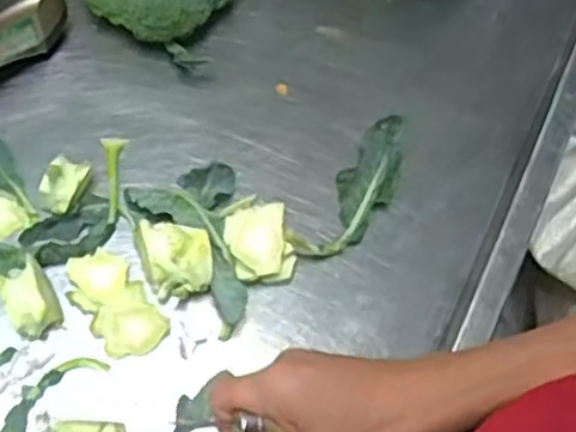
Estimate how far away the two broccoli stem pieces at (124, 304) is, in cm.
55.3
